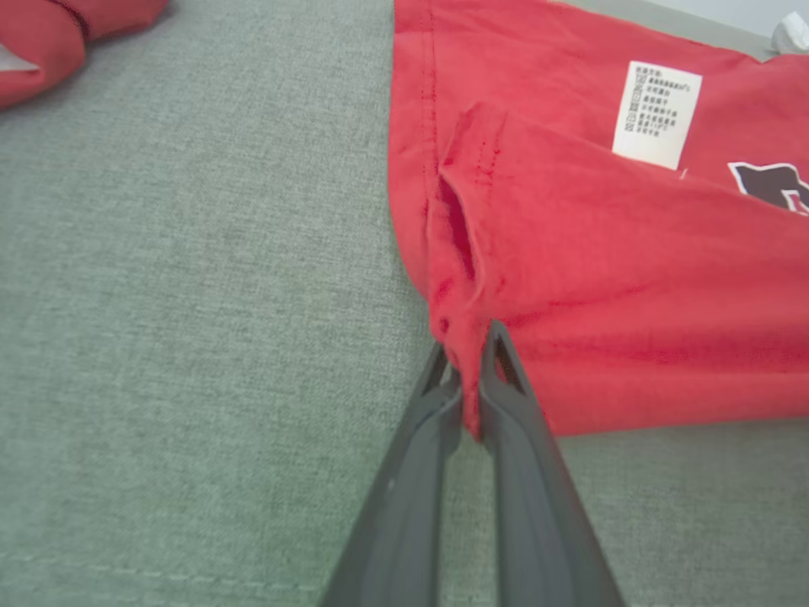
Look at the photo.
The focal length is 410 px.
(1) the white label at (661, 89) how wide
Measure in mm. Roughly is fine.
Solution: 26 mm.
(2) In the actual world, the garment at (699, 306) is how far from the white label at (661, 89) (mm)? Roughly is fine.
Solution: 77 mm.
